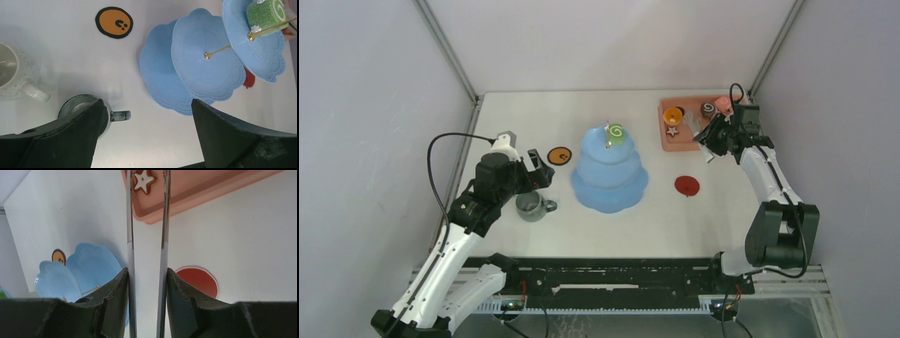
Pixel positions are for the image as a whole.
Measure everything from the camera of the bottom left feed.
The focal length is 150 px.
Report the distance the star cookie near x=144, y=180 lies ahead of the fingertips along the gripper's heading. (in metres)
0.191 metres
